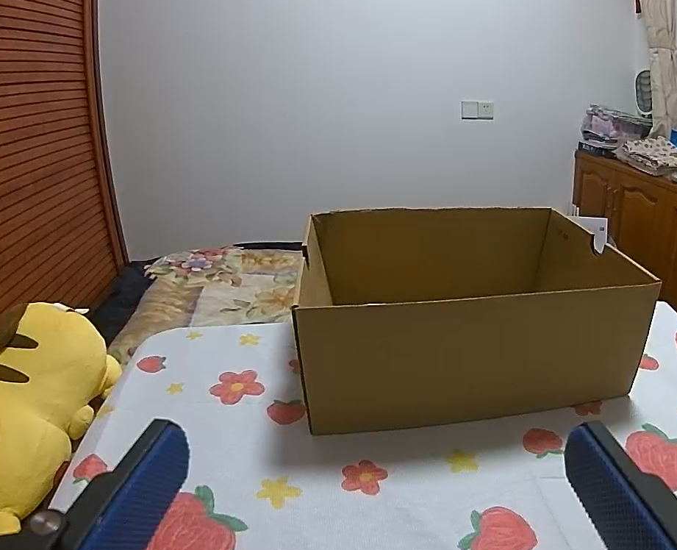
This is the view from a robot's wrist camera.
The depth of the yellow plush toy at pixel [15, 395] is 53.3 cm.
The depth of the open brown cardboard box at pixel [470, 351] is 32.6 cm.
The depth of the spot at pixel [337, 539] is 26.4 cm.
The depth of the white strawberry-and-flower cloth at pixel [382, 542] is 25.8 cm.
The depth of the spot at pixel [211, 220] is 226.9 cm.
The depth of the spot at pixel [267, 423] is 37.8 cm.
